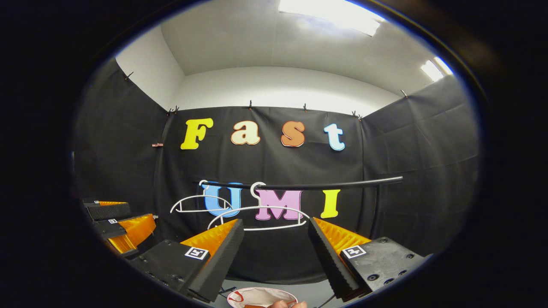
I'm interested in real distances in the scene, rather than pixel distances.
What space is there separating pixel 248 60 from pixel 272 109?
5.184ft

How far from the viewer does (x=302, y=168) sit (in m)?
1.025

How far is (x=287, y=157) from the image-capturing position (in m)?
1.038

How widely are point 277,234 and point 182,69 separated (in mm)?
3102

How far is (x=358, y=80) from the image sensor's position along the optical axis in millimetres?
2150

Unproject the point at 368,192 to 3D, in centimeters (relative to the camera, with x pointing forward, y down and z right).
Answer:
(98.1, 35.4, 83.1)

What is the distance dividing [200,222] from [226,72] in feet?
8.102

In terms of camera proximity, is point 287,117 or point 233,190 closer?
point 233,190

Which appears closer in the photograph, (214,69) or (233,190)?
(233,190)

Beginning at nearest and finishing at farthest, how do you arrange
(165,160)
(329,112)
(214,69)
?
(165,160)
(329,112)
(214,69)

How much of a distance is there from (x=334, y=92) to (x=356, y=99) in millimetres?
473

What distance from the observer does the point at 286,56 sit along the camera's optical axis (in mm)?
1690

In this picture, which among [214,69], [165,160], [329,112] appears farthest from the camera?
[214,69]

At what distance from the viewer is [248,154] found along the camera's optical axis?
3.306 feet

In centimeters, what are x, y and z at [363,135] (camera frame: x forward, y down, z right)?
(123.6, -26.8, 94.5)

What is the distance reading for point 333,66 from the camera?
6.144ft

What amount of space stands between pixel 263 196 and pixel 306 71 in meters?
2.398

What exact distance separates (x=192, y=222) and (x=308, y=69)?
118.22 inches

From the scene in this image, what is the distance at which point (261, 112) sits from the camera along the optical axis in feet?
3.733

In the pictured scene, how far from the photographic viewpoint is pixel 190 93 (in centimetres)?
156.9

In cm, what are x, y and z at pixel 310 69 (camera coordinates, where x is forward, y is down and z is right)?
(200.1, -187.6, 65.4)

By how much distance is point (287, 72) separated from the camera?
192.2cm
